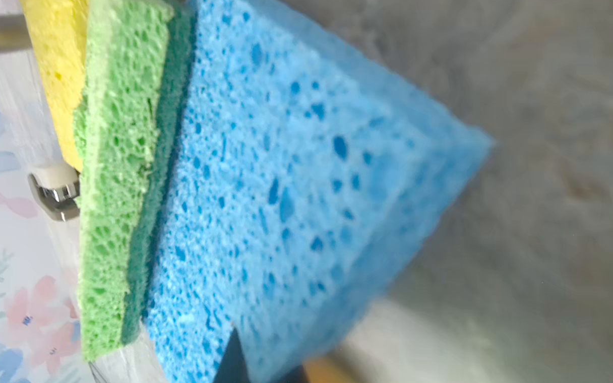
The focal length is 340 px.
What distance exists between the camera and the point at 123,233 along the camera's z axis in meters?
0.106

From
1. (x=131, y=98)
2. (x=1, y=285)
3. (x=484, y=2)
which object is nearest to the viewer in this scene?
(x=484, y=2)

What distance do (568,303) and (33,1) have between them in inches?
9.18

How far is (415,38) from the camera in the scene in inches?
2.78

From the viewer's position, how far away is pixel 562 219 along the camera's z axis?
0.228 feet

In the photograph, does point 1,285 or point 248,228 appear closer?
point 248,228

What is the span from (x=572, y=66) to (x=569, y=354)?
5.3 centimetres

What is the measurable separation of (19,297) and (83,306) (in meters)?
0.527

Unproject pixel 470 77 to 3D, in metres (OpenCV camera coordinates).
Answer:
(0.031, -0.021, 0.068)

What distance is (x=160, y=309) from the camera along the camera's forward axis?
11.7 cm

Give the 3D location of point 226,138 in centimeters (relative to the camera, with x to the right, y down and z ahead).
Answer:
(-2.0, -1.2, 8.0)

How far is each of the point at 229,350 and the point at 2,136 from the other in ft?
1.931

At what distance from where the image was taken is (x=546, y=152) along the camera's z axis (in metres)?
0.066

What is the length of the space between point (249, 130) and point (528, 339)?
73 mm

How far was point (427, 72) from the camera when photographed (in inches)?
2.84

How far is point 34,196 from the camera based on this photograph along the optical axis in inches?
10.39

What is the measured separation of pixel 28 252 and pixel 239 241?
590mm

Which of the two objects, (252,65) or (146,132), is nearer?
(252,65)

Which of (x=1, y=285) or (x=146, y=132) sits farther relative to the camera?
(x=1, y=285)

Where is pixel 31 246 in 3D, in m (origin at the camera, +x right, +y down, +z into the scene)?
(-0.432, 0.081, 0.491)

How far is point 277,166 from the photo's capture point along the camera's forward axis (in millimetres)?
69

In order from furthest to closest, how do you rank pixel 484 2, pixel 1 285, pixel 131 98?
pixel 1 285, pixel 131 98, pixel 484 2

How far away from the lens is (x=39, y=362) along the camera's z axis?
1.689 ft
